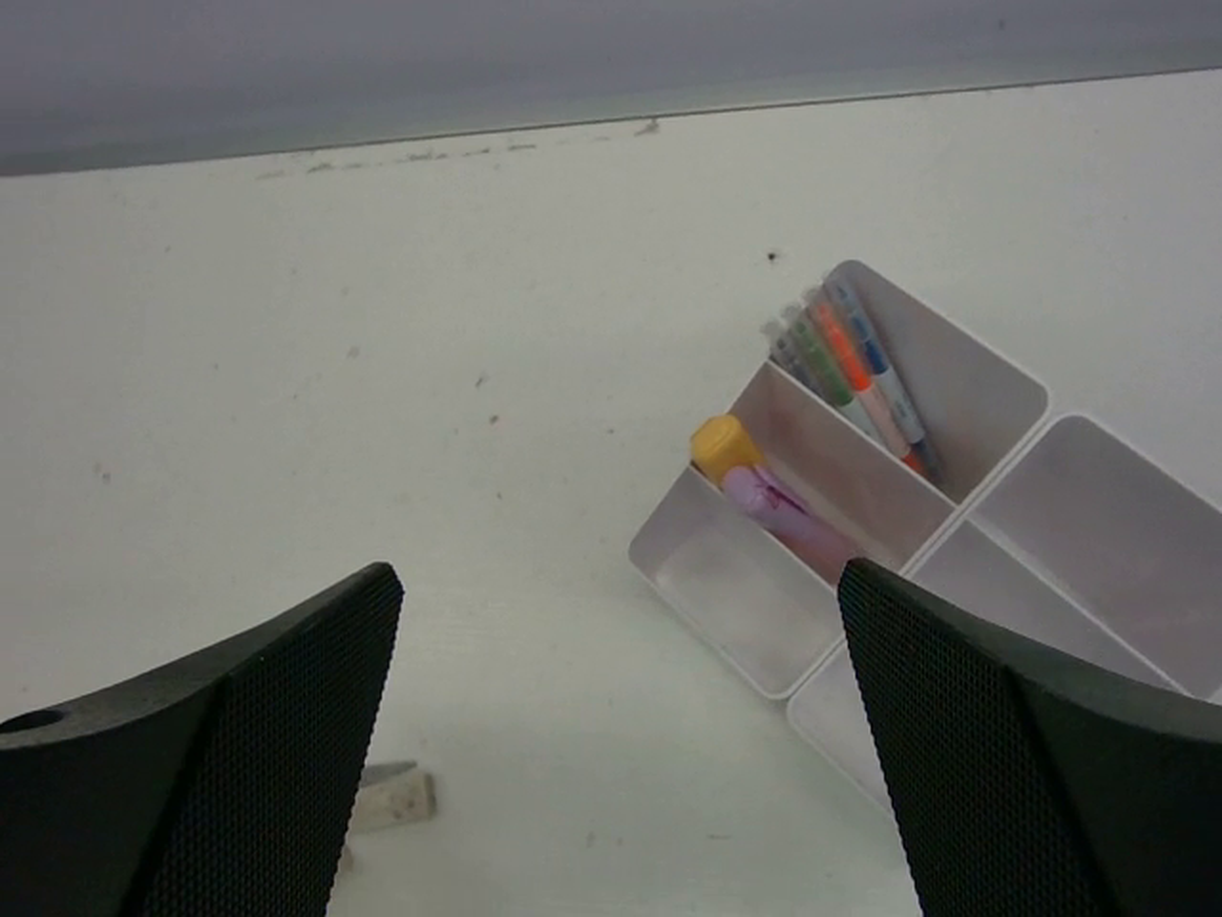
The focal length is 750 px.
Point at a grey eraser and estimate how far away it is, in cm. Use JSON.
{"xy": [392, 797], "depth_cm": 38.0}
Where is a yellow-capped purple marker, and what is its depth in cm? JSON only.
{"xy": [764, 488], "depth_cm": 29.5}
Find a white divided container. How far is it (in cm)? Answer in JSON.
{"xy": [736, 593], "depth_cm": 38.7}
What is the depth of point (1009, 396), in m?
0.278
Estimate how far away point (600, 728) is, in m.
0.383
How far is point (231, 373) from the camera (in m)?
0.485
